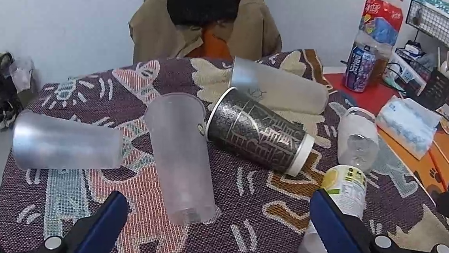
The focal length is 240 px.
Determine whether the frosted translucent cup at <174, 119> is wider than 0.04 meters. Write 1 for yes and 0 for no.
1
Determine whether the dark metallic cup at <242, 126> is wider than 0.04 meters. Write 1 for yes and 0 for no.
1
What's the real length of the dark metallic cup at <242, 126>, longest dimension (meters)? Tell me briefly.
The longest side of the dark metallic cup at <242, 126> is approximately 0.138 meters.
How much distance separates the camera from the dark metallic cup at <242, 126> (meters)? Tell me briefly.
The range from the camera to the dark metallic cup at <242, 126> is 0.315 meters.
